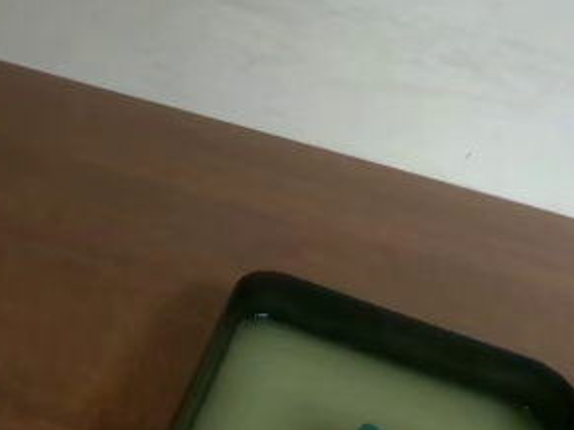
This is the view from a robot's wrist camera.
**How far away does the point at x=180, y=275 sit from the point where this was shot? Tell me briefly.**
39.8 centimetres.

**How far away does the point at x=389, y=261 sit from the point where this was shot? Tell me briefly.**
48.2 centimetres.

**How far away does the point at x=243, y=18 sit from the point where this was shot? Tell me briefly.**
58.4 centimetres.

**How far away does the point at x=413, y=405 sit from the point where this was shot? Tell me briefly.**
34.7 centimetres.

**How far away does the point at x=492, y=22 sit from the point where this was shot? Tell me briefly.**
56.5 centimetres.

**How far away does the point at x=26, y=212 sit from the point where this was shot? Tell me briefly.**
41.0 centimetres.

